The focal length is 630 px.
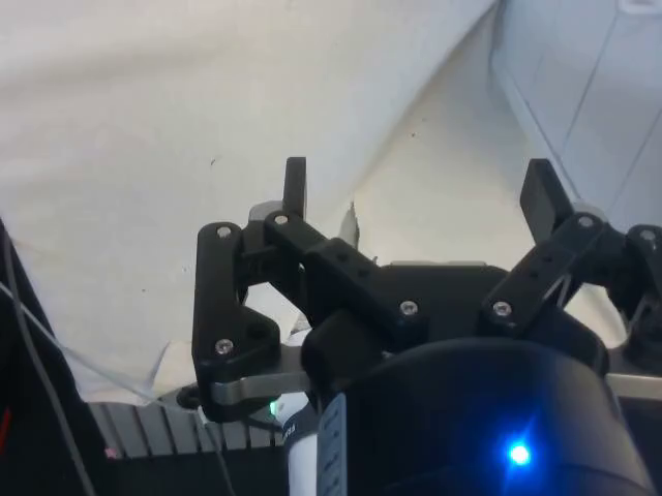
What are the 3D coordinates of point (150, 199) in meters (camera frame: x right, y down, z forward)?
(-0.190, -0.062, 0.656)

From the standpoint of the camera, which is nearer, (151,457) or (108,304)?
(108,304)

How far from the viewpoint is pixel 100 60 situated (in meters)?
0.543

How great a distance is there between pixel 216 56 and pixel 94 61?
0.103m

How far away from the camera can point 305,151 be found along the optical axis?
24.77 inches

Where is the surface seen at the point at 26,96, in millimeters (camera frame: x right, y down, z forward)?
(-269, -143, 557)

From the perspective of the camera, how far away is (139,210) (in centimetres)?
66.4

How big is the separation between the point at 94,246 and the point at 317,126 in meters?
0.284

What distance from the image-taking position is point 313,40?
0.550m

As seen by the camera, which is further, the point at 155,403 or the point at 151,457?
the point at 151,457

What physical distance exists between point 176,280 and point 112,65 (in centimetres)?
27.6

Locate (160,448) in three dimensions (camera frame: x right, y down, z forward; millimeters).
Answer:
(-280, 309, 1030)

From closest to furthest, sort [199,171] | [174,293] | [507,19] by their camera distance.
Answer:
[507,19] < [199,171] < [174,293]

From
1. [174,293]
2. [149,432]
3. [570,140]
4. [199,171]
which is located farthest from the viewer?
[149,432]

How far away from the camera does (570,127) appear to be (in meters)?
0.429

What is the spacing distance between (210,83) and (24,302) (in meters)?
0.371

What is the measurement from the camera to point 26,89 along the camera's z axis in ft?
1.812

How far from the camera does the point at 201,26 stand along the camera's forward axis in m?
0.533

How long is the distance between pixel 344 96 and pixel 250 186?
0.141 meters

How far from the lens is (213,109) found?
0.588 metres

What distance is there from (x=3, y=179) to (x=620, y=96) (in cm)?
54.6

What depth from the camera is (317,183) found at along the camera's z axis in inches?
25.72
